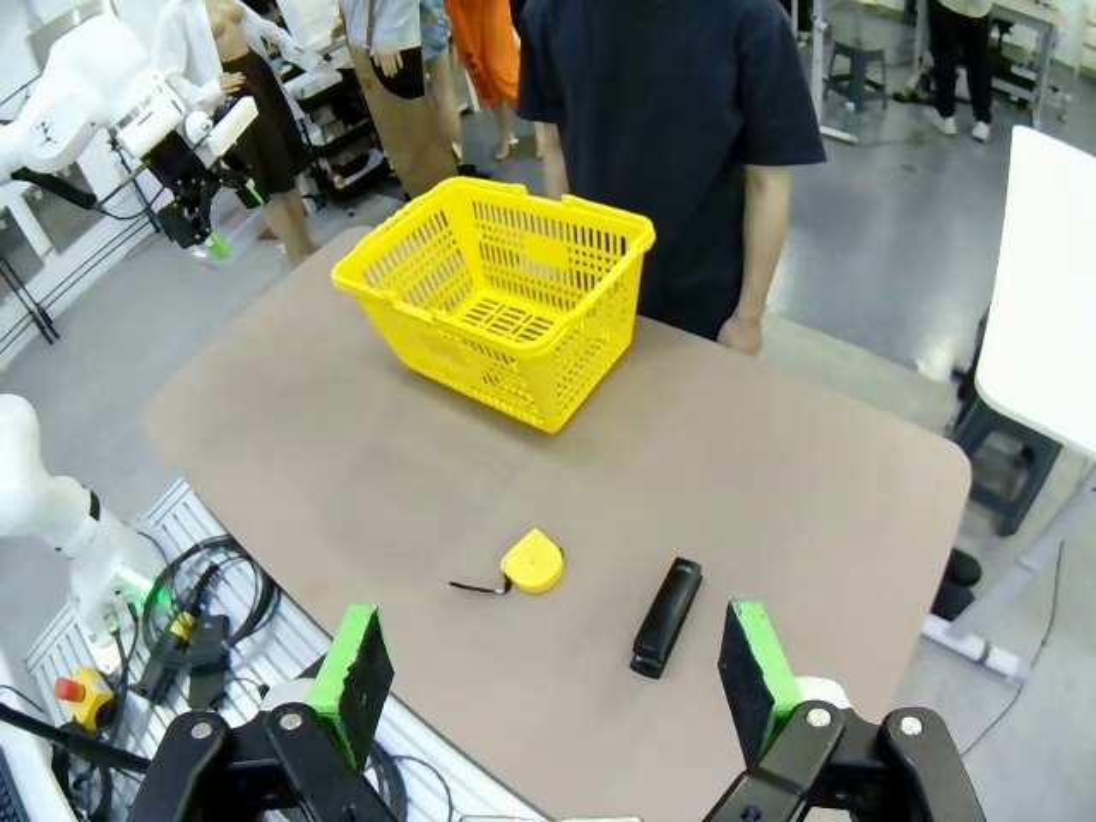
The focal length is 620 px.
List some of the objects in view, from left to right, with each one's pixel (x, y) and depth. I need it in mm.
- red emergency stop button: [65, 689], 668 mm
- mannequin: [211, 52], 1697 mm
- white table: [291, 641], 804 mm
- mannequin: [384, 36], 1738 mm
- mannequin: [487, 43], 2668 mm
- yellow plastic basket: [509, 298], 938 mm
- yellow tape measure: [535, 562], 637 mm
- white table: [848, 134], 2929 mm
- gray plastic stool: [857, 86], 3018 mm
- gray plastic stool: [976, 422], 1339 mm
- white table: [1036, 365], 723 mm

